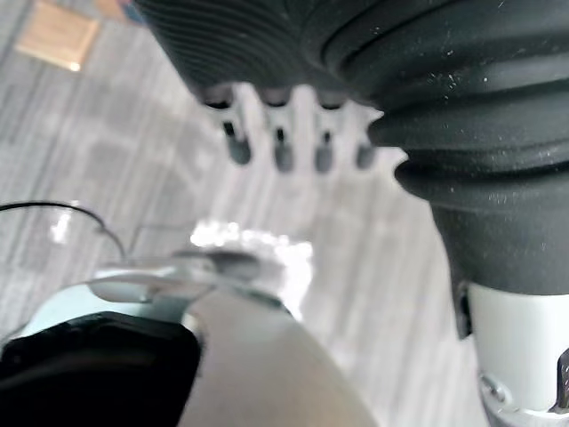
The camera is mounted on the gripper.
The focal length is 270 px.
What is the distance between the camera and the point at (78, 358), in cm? Close to 13.4 cm.
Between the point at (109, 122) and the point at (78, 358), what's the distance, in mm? I'd say 537 mm.
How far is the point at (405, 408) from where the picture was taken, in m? About 0.666 m.
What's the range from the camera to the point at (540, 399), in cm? 7.7 cm, roughly.
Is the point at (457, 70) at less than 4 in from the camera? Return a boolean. true
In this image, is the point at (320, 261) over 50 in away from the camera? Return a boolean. false
